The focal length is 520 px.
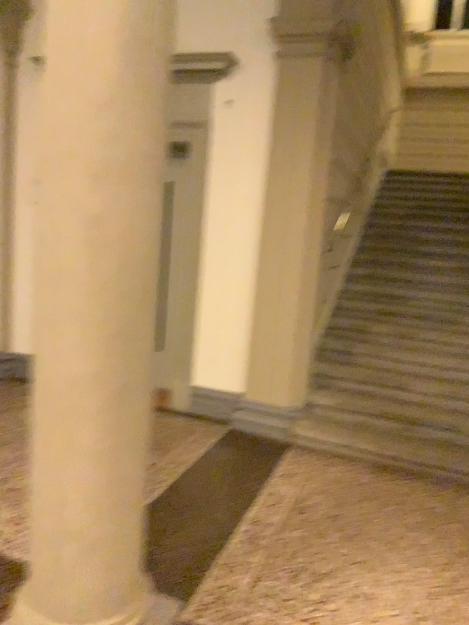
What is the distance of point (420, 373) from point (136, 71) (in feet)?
11.7

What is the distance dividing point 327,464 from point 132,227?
262cm

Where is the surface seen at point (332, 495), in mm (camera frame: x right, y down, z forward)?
(598, 1153, 3154)

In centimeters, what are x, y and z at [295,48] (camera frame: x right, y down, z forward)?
(43, -179, 363)

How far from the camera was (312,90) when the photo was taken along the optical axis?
12.0 ft

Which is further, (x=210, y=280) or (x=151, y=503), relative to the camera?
(x=210, y=280)

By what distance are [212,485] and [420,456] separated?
148cm

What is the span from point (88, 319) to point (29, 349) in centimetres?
19

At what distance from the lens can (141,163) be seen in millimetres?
1532

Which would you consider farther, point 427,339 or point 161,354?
point 427,339

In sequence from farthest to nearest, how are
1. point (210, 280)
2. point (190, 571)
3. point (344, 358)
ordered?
point (344, 358) > point (210, 280) > point (190, 571)

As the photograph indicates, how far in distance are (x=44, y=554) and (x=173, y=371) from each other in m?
2.68

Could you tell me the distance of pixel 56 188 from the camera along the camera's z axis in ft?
4.77

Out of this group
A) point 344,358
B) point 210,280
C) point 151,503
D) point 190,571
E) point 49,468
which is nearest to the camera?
point 49,468

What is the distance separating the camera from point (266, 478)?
10.9 ft

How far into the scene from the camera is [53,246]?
147cm

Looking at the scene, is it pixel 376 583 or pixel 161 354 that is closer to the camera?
pixel 376 583

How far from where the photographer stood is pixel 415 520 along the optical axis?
9.70 ft

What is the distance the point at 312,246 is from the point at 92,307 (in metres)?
2.64

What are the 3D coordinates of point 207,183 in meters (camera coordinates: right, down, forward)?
(-0.20, -0.95, 4.01)

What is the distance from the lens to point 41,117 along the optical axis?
4.75 feet

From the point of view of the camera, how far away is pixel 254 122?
385 centimetres

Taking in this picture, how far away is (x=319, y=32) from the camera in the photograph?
11.9 feet
